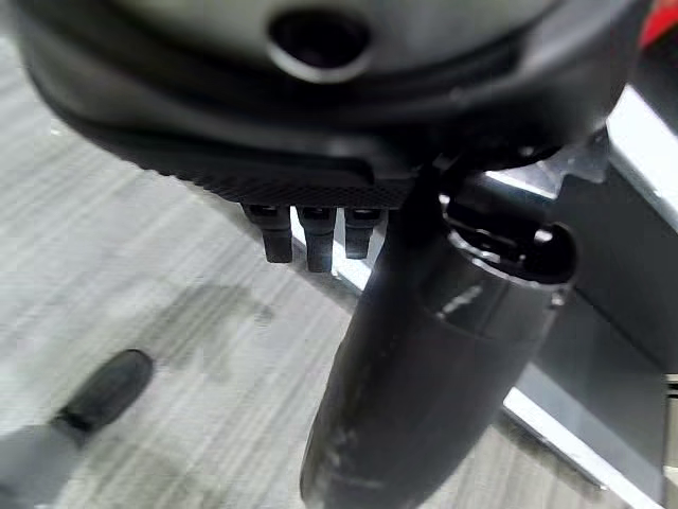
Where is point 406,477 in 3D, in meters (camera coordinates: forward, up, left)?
(0.071, -0.046, -0.012)

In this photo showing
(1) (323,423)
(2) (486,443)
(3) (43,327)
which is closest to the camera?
(1) (323,423)

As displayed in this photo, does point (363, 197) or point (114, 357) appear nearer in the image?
point (363, 197)

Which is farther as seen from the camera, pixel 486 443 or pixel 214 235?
pixel 486 443

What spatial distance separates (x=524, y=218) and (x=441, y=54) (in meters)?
0.033

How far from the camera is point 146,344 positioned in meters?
0.548

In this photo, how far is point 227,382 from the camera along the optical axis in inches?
22.02

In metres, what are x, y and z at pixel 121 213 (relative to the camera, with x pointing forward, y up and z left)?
(0.610, 0.104, 0.436)

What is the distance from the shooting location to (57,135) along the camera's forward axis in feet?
1.762

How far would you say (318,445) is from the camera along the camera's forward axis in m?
0.087

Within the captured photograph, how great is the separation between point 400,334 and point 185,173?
2.04 inches

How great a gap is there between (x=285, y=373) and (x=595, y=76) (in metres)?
0.605

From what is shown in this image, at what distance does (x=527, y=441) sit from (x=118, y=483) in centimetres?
75.6

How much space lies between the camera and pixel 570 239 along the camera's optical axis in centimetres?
6.1

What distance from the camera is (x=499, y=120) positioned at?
0.164 ft

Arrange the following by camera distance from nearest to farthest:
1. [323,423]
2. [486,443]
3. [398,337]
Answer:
1. [398,337]
2. [323,423]
3. [486,443]

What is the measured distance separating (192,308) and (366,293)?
0.591 metres

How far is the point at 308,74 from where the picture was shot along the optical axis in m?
0.046

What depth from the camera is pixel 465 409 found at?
0.206 feet

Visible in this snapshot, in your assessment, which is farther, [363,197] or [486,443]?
[486,443]

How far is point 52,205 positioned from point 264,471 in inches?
23.76

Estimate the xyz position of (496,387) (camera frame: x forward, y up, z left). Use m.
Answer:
(0.062, -0.023, -0.027)

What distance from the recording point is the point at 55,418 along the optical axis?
47.7 centimetres
